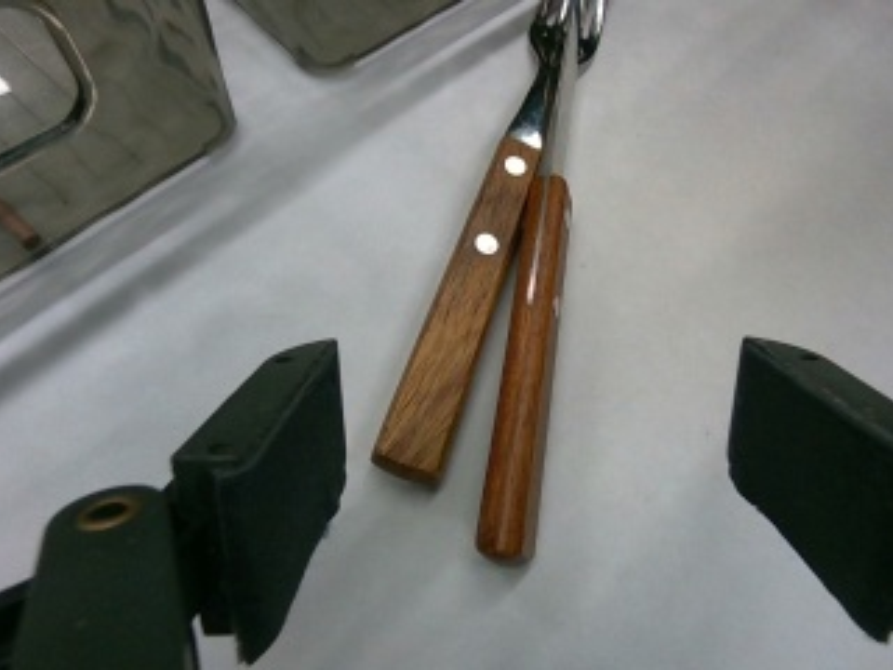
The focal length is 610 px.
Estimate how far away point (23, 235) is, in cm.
13.7
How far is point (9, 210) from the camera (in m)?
0.13
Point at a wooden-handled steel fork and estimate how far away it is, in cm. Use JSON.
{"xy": [523, 202], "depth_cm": 16.4}
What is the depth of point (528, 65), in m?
0.20
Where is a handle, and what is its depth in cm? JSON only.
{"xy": [411, 453], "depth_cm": 13.4}
